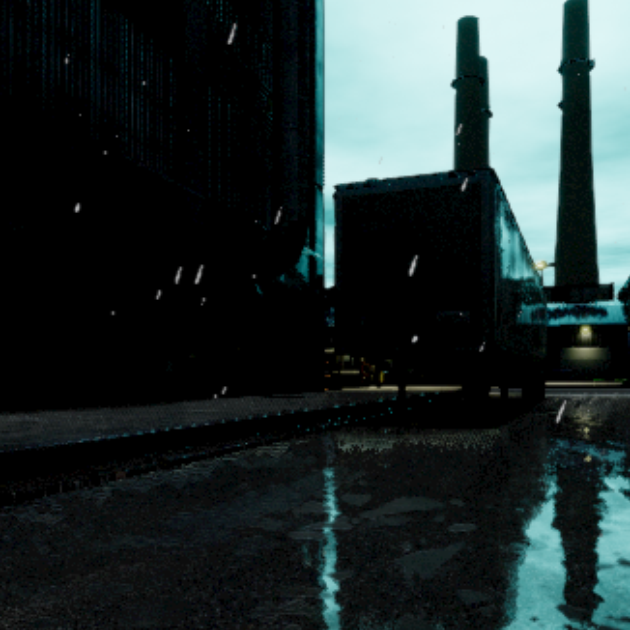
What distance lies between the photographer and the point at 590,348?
63.0 metres

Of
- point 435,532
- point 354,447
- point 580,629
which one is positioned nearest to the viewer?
point 580,629

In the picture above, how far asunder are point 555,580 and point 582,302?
70.0 metres

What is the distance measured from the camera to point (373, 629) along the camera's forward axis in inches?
74.5

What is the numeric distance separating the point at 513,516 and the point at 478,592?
134 cm

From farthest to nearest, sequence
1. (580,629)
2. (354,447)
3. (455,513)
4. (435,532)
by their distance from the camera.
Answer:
(354,447) → (455,513) → (435,532) → (580,629)

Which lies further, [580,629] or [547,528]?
[547,528]

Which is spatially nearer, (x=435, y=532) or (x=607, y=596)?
(x=607, y=596)

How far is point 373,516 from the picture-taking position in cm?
348

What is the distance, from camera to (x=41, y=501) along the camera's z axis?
13.3ft

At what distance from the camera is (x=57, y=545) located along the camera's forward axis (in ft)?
9.73

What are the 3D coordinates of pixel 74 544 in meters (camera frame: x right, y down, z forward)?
(-1.17, 1.13, 3.00)

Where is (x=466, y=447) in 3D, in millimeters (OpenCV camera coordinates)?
(1764, 1557, 6920)

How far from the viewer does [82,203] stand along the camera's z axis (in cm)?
1209

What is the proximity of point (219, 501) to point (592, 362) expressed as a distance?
6596cm

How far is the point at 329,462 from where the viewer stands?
226 inches

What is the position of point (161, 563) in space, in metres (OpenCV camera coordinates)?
(-0.67, 1.10, 2.65)

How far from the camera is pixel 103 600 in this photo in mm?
2214

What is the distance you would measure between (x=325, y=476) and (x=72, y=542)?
2.32 metres

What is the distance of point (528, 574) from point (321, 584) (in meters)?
0.85

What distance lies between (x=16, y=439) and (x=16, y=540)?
2652mm

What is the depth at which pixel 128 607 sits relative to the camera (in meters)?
2.13
